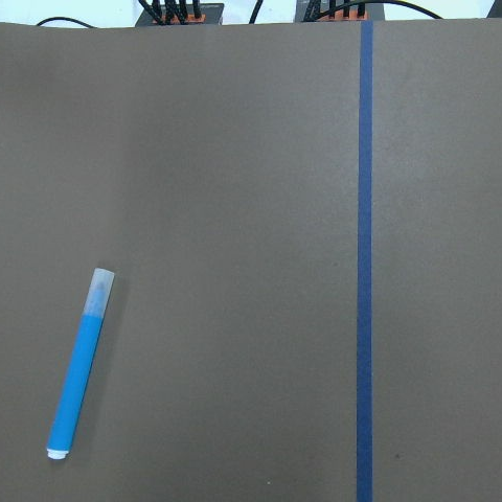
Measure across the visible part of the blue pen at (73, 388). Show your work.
True size ~ 13.3 cm
Edge pixels: (56, 458), (103, 270)
Size in pixels = sqrt((103 - 56)**2 + (458 - 270)**2) = 194 px
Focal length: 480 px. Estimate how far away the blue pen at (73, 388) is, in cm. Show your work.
Depth = focal length * true size / size in pixels = 480 * 13.3 / 194 = 32.9 cm
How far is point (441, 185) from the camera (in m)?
0.363
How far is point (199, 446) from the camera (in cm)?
32.6
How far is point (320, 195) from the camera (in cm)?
37.1
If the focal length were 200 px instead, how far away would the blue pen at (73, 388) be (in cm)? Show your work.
Depth = focal length * true size / size in pixels = 200 * 13.3 / 194 = 13.7 cm
